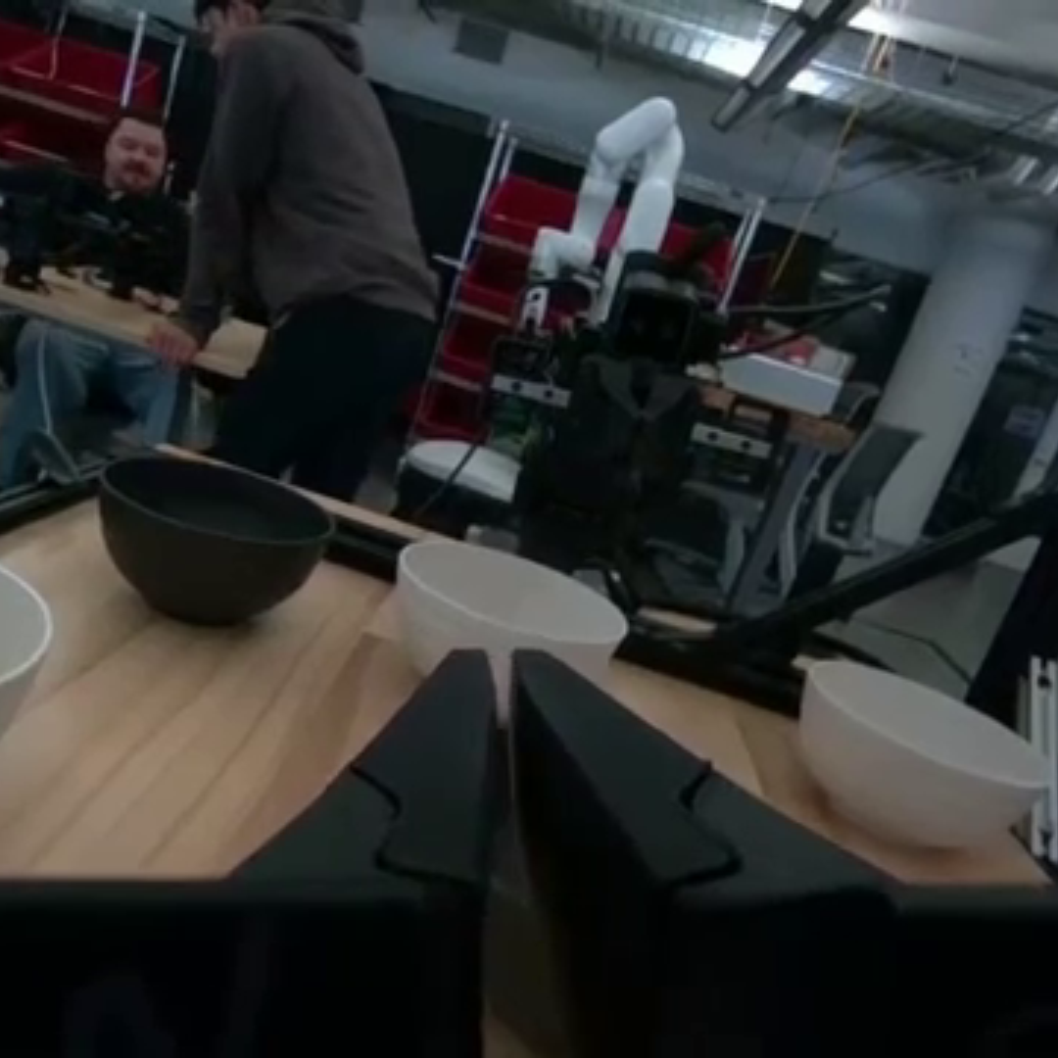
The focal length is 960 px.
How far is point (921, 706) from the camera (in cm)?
67.5
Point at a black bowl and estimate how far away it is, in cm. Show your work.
Pixel: (239, 542)
Endpoints: (104, 523), (314, 565)
Apparent size = √((314 - 104)² + (565 - 523)²) = 214 px
Real size ≈ 12.9 cm
Distance = focal length × real size / apparent size = 960 × 12.9 / 214 = 57.9 cm
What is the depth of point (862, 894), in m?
0.041
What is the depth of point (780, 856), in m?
0.061
